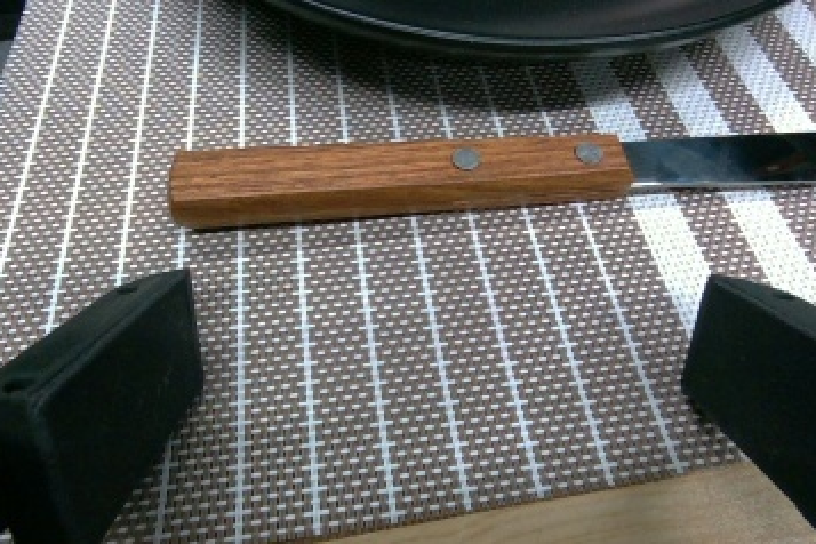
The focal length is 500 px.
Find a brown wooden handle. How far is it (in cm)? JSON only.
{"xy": [261, 186], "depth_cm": 10.2}
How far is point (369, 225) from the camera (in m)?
0.111
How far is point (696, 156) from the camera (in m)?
0.115
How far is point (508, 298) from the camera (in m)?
0.103
